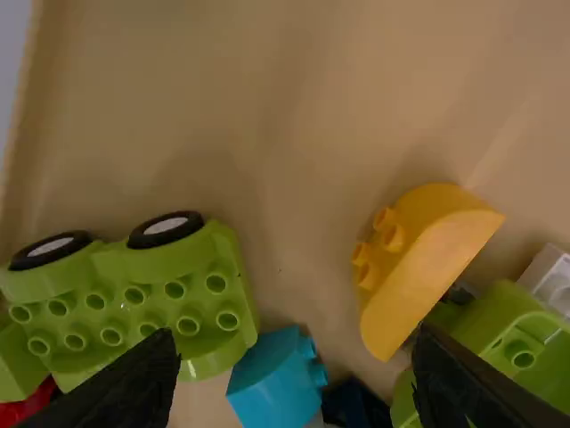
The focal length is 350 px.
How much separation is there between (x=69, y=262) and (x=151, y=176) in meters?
0.044

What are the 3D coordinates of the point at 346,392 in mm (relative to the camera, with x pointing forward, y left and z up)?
(161, -25, -82)

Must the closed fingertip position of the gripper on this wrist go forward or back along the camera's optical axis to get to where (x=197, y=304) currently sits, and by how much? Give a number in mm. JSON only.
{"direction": "forward", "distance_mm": 40}

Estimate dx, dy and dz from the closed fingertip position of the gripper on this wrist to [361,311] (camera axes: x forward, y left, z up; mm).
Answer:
(29, -24, 1)

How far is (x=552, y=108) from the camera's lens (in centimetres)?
12.4

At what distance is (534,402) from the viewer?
5.6 centimetres

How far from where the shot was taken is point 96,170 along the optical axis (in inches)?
5.60

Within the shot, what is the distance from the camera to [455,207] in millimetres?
110

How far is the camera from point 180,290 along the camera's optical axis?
132 millimetres

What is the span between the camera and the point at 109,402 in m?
0.062

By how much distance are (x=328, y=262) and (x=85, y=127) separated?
11.3 centimetres

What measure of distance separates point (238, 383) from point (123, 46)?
0.137 metres

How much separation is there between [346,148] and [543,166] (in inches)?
2.96

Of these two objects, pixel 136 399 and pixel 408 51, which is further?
pixel 408 51

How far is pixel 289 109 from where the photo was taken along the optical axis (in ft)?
0.427

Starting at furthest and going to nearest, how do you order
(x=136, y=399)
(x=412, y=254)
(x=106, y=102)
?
1. (x=106, y=102)
2. (x=412, y=254)
3. (x=136, y=399)

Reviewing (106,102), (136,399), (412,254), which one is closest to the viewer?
(136,399)

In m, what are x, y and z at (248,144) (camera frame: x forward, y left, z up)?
(0.135, 0.017, 0.028)

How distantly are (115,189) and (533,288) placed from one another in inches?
6.86

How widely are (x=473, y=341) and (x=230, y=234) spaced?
0.090 meters

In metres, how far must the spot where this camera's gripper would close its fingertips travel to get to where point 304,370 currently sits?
0.060

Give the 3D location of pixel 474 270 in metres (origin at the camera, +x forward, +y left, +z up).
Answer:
(0.146, -0.077, -0.022)

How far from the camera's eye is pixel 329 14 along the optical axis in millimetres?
119

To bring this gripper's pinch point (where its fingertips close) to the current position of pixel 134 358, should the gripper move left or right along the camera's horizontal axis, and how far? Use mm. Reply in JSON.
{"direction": "left", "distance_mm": 34}

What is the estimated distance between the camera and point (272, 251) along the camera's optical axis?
150 mm

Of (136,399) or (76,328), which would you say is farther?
(76,328)

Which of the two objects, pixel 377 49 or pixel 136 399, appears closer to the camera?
pixel 136 399
